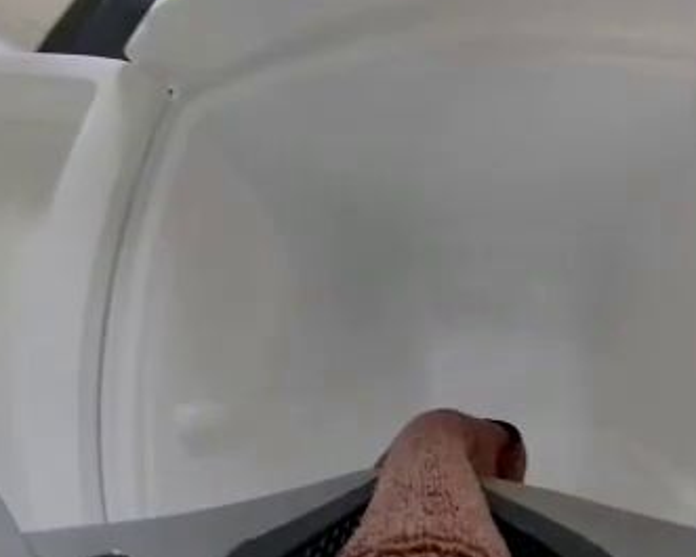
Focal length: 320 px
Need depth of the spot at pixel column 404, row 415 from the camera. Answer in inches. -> I'd estimate 8.9in.
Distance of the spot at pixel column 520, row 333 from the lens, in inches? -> Roughly 7.8in.
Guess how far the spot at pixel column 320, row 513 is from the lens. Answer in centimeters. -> It's about 6.6cm away.
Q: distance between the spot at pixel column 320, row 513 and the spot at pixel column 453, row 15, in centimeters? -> My estimate is 15.6cm.
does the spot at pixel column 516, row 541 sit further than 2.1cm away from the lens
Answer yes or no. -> yes
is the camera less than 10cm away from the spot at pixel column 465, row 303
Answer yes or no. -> no
